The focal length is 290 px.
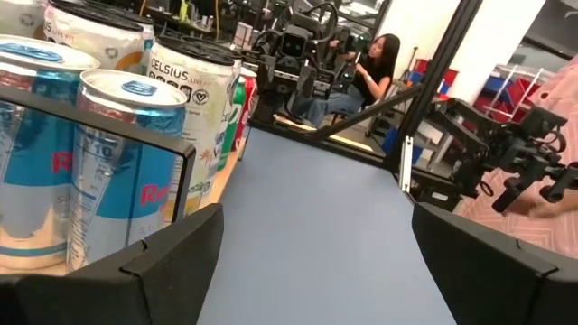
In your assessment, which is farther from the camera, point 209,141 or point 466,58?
point 466,58

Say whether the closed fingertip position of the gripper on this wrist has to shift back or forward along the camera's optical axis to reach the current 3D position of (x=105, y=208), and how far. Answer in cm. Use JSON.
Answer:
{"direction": "forward", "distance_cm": 4.7}

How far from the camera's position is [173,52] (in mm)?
183

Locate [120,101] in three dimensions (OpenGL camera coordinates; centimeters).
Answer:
(-8.3, 3.1, -14.1)

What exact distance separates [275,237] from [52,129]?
0.893 ft

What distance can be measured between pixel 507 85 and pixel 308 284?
4280mm

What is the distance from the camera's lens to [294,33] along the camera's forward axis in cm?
56.1

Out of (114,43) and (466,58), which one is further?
(466,58)

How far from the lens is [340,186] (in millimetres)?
603

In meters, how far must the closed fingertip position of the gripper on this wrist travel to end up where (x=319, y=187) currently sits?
0.46

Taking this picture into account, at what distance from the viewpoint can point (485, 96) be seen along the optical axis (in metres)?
3.62

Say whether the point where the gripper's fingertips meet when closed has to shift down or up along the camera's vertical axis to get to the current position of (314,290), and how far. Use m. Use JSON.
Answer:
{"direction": "down", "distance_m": 0.117}

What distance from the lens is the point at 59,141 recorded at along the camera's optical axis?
0.15 m

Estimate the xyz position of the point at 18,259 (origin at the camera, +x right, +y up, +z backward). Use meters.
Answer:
(-0.167, -0.058, -0.177)

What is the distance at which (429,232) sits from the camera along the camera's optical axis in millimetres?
96

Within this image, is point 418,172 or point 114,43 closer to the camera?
point 114,43

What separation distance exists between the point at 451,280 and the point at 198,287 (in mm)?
74

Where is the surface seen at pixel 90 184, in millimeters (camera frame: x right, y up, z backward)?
(-106, -10, -153)

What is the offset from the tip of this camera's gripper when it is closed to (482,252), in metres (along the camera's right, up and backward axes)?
(0.038, -0.003, 0.037)

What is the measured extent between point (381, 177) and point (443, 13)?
3463 millimetres

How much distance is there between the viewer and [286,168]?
0.59m

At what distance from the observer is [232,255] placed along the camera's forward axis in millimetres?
319

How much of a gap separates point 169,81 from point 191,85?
0.01m

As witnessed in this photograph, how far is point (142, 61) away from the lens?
0.677 feet

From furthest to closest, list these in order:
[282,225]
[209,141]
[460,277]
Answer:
[282,225]
[209,141]
[460,277]

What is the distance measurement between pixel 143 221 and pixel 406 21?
12.934 feet

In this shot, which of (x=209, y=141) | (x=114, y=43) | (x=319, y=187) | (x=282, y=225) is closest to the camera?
(x=114, y=43)
